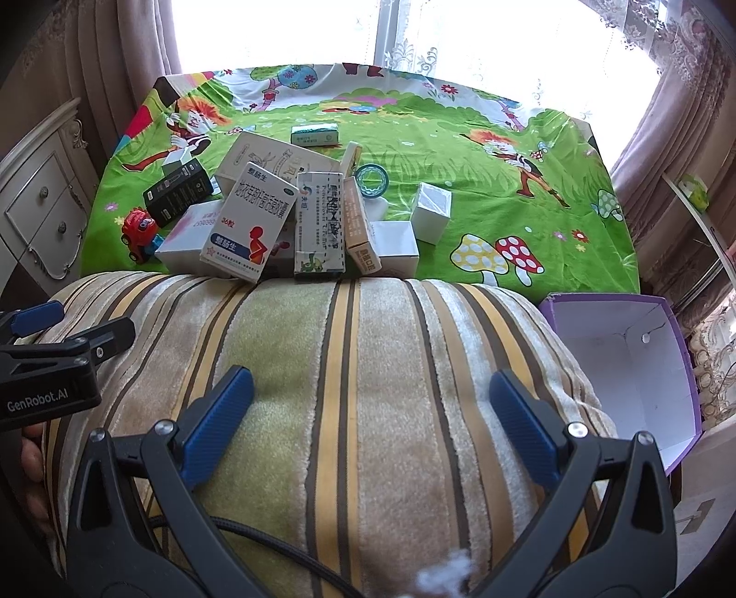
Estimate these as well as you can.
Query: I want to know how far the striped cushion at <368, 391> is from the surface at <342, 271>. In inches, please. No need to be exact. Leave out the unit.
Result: 4
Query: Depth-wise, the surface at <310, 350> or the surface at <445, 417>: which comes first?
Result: surface at <445, 417>
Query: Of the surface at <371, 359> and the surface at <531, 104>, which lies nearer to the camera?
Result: surface at <371, 359>
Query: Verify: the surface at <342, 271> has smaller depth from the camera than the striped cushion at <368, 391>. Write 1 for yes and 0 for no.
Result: 0
